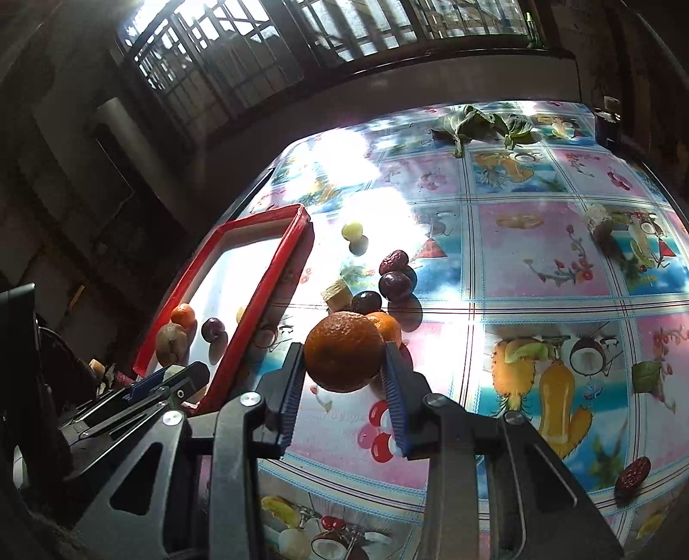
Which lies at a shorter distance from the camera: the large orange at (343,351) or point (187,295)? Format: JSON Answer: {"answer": "large orange at (343,351)"}
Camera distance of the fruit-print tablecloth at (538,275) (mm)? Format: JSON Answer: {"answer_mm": 178}
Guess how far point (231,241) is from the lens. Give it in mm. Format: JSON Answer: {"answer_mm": 439}
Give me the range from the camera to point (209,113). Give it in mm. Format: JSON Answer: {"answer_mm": 1487}
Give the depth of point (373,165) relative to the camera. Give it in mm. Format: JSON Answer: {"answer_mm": 415}
